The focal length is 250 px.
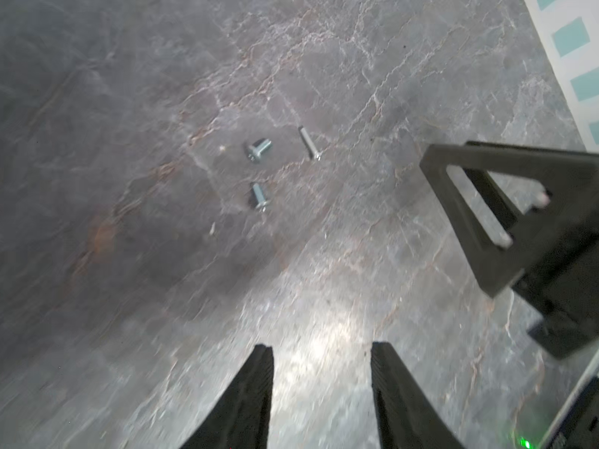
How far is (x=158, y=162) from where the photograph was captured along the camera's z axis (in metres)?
0.152

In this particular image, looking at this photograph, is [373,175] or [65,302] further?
[373,175]

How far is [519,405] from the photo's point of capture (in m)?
0.212

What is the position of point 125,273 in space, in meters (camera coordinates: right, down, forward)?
(-0.094, 0.025, 0.146)

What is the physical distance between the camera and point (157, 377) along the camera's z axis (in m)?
0.147

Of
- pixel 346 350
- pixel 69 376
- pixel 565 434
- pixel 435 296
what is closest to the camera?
pixel 69 376

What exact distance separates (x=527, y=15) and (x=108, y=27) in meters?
0.387

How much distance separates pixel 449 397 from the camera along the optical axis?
194 millimetres

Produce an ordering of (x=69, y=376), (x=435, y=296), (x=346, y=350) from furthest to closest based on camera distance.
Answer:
(x=435, y=296) > (x=346, y=350) > (x=69, y=376)

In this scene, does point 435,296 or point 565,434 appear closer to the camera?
point 435,296

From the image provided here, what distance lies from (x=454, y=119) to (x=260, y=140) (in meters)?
0.174

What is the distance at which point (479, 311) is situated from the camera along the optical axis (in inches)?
8.12

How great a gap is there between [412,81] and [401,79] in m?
0.012

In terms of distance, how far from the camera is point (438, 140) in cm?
20.7

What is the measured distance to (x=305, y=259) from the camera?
0.172m

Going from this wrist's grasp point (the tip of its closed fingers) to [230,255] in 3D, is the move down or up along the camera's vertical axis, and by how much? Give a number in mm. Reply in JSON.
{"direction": "up", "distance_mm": 30}

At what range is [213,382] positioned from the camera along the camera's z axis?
0.154 meters

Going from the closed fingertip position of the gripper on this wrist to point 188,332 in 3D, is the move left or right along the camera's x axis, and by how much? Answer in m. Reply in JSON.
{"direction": "left", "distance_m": 0.071}

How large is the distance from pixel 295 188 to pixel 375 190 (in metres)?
0.063

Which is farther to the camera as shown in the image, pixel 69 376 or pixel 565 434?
pixel 565 434

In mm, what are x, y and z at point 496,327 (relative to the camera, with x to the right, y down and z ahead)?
(174, 85, 210)

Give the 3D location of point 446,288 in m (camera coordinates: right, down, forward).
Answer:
(0.121, 0.049, 0.199)

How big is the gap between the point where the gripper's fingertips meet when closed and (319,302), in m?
0.077

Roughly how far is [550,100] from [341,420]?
1.182 ft

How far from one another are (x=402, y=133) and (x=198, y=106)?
0.152 metres

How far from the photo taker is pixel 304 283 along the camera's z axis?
0.559 feet

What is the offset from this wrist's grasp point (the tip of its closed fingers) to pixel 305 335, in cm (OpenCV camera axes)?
(-0.3, 2.1, 7.2)
